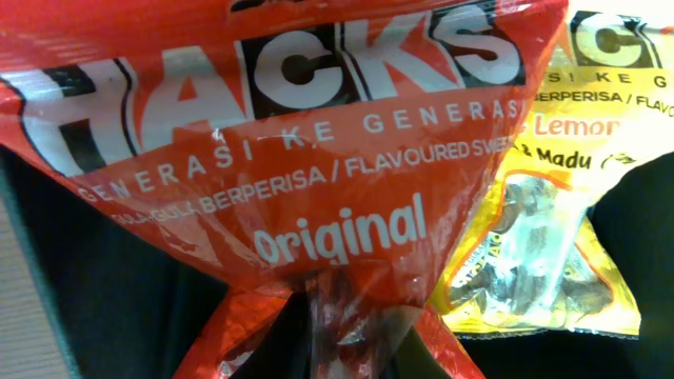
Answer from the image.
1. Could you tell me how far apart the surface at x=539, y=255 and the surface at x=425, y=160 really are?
approx. 83 mm
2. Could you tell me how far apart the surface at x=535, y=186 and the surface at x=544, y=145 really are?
approx. 16 mm
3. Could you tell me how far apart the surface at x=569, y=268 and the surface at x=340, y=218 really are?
approx. 110 mm
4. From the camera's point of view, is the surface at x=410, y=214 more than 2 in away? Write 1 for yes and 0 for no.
1
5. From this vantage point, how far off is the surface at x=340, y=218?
approx. 72 mm
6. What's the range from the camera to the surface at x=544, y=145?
approx. 101 mm
